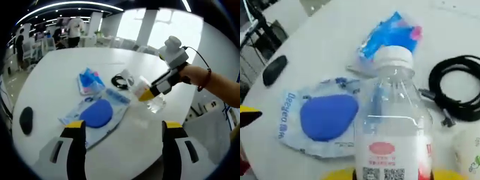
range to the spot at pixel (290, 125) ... 24.5 cm
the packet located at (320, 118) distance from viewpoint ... 22.5 cm
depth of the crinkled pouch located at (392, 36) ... 24.9 cm
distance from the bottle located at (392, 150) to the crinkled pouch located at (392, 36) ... 21.9 cm
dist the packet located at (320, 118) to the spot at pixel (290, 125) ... 7.1 cm
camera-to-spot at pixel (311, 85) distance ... 27.7 cm
